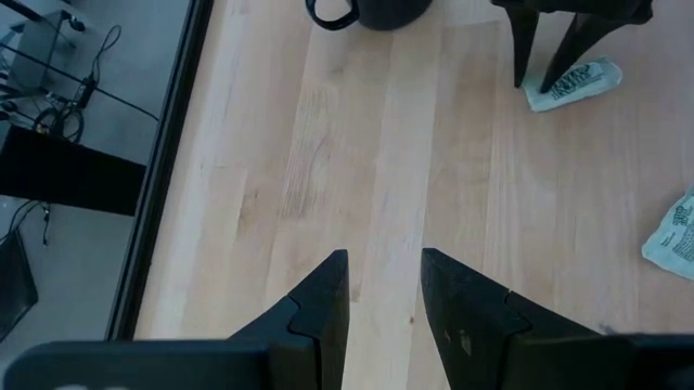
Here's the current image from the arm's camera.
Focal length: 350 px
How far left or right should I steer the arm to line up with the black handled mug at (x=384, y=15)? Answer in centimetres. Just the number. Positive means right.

2.1

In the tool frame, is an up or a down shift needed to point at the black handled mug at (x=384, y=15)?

up

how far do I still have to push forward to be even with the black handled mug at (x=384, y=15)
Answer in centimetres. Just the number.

26.5

